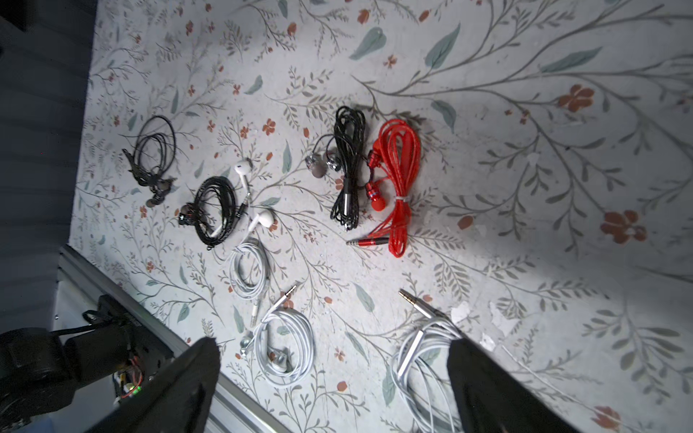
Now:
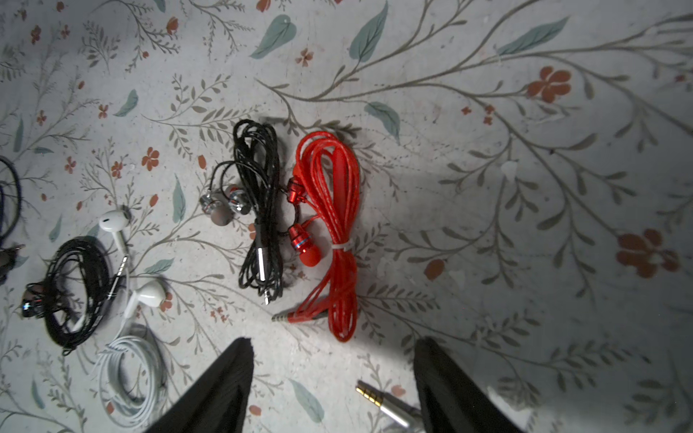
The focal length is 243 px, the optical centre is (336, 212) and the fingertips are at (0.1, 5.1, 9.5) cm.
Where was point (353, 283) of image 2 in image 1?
[407, 224]
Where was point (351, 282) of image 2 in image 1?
[406, 222]
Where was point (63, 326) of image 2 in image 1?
[205, 233]
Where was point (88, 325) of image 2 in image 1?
[223, 233]
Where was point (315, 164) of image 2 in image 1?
[391, 142]
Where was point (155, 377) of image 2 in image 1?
[265, 271]
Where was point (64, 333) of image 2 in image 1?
[206, 237]
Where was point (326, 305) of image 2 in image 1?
[388, 235]
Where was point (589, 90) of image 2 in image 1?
[606, 105]
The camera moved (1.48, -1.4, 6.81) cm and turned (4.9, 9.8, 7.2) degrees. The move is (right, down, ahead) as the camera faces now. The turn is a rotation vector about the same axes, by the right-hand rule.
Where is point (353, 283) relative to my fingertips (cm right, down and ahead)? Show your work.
Match in image 1: (407, 224)
Lens distortion: small
Corrected for the turn = (407, 224) rotated by (-4.9, -9.8, -7.2) degrees = (366, 238)
Parallax in y = 238 - 283 = -45 px
Pixels from centre = 238 - 212 = 26 px
Depth = (focal length · move down - pixels from centre · move ahead) / parallax = (243 · (-1.4) - 26 · 6.81) / (-45) = (-340.2 - 177.06) / (-45) = -517.26 / (-45) = 11.5 cm
Right of the camera ≈ 0.8 cm
Down from the camera ≈ 3.1 cm
From the fingertips = (right, down, depth) - fingertips = (0.8, 3.1, 11.5) - (0.1, 5.1, 9.5) = (0.7, -2.0, 2.0) cm
Would closing now pinch that exact spot? no
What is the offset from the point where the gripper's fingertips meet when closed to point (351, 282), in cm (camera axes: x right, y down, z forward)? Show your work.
Match in image 1: (406, 222)
Lens distortion: small, but non-square pixels can throw off triangulation
Depth by eye ≈ 11.9 cm
Right of the camera ≈ 0.7 cm
Down from the camera ≈ 3.2 cm
From the fingertips = (right, down, depth) - fingertips = (0.7, 3.2, 11.9) - (0.1, 5.1, 9.5) = (0.6, -1.9, 2.4) cm
Would closing now pinch that exact spot? no
